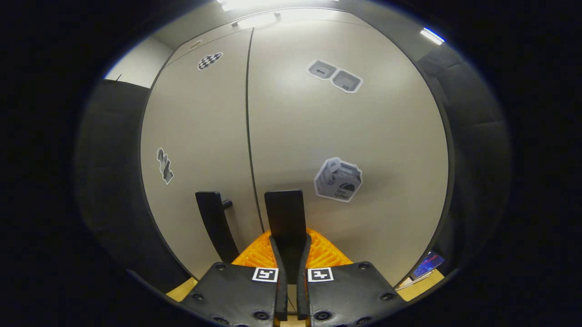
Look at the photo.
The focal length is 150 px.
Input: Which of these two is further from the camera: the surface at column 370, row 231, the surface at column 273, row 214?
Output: The surface at column 370, row 231
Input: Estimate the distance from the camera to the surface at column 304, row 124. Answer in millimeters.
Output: 139 millimeters
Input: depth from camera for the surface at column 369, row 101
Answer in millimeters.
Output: 128 millimeters
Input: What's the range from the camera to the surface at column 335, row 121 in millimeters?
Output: 135 millimeters
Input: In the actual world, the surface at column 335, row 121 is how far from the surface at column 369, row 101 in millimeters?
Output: 50 millimeters
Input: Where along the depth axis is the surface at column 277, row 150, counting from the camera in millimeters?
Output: 143 millimeters
